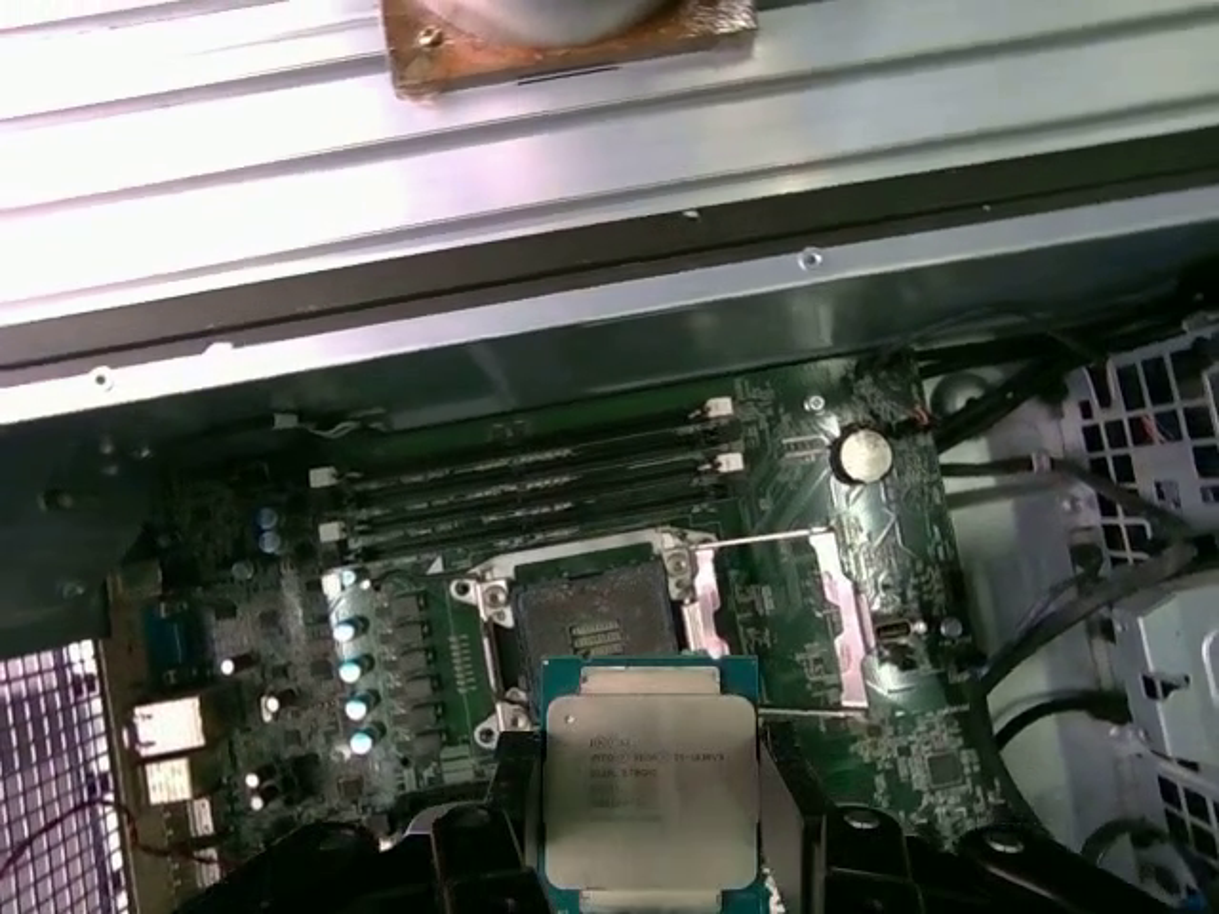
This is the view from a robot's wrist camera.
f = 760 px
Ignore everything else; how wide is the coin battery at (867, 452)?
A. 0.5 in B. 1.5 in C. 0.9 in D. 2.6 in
C.
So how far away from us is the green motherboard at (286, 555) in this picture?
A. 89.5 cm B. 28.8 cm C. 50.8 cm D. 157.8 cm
B.
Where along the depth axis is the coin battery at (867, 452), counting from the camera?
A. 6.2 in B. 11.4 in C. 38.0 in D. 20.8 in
B.
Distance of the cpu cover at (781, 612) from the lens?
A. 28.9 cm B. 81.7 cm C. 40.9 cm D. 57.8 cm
A.
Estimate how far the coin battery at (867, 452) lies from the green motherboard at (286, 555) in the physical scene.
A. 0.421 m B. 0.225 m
B.
